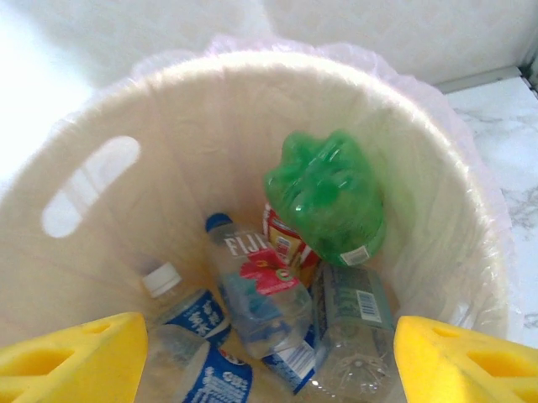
Operator: Vertical misalignment, gripper frame, to the bin at pixel x=211, y=126: how much and which way, in cm? Answer in a sentence.
Robot: In the wrist view, the vertical jog that puts the tool tip in line with the bin at pixel x=211, y=126 is 1.9 cm up.
Operator: In the end effector's frame, what displacement reaches the thin bag at pixel x=483, y=202, in cm? Answer in a sentence.
Robot: Relative to the jaws and in their own frame, the thin bag at pixel x=483, y=202 is 8.6 cm to the right, 1.7 cm up and 5.2 cm forward.
Operator: If we only count the gripper's forward direction, how far is the bin at pixel x=211, y=126 from the fingertips, in cm? Answer in a sentence.
Robot: The gripper's remaining advance to be level with the bin at pixel x=211, y=126 is 19.4 cm.
